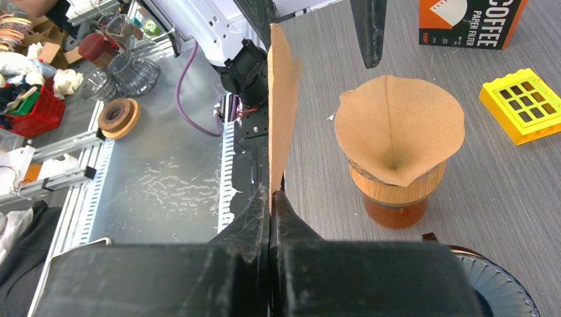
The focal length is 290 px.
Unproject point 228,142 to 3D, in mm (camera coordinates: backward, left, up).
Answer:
(-607, 102, 40)

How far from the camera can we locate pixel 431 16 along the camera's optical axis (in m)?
0.473

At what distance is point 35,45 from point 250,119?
10.687 ft

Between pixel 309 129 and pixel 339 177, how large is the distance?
0.381ft

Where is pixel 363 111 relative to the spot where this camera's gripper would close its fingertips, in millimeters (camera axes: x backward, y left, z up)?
(-140, -91, 70)

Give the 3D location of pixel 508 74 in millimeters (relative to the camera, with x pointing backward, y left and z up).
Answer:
(-423, -346, 132)

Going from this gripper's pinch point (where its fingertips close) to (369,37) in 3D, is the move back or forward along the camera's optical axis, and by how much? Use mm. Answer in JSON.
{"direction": "back", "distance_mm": 19}

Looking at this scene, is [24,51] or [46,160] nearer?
[46,160]

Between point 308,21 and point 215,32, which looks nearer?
point 215,32

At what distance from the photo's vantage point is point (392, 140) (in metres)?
0.311

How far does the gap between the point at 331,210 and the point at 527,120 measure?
298 mm

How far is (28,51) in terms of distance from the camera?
8.808 ft

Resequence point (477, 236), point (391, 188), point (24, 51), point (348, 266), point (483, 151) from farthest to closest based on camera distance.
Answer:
point (24, 51) > point (483, 151) > point (477, 236) > point (391, 188) > point (348, 266)

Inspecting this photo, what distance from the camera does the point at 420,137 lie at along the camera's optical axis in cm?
28.7

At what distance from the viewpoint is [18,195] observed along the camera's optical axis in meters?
0.775

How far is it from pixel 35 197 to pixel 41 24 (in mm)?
3059

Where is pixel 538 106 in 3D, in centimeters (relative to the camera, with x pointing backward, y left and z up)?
(-38.6, -35.7, 7.6)

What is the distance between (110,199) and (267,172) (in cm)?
40.1

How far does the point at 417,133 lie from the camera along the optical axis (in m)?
0.288

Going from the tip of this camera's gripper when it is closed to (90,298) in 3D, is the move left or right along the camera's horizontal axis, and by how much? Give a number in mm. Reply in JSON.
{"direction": "left", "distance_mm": 17}

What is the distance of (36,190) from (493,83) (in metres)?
1.041

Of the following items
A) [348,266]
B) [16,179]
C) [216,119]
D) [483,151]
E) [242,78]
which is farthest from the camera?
[16,179]

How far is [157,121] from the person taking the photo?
2.382 ft

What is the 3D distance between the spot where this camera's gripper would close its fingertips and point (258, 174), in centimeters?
40.0

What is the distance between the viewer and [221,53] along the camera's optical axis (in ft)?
1.540

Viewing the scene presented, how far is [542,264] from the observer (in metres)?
0.343

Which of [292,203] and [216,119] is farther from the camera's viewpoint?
[216,119]
